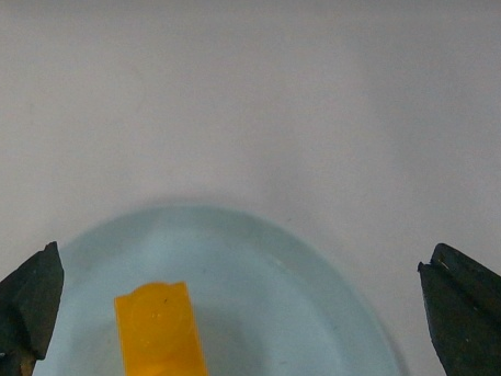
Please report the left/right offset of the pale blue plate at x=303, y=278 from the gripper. right by 4.2 centimeters
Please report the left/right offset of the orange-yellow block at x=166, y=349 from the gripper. left by 2.2 centimeters
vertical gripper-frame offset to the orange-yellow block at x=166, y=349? down by 6.2 centimeters
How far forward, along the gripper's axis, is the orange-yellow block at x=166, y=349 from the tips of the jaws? 2.7 centimeters
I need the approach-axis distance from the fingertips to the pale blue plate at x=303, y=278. 8.9 centimeters
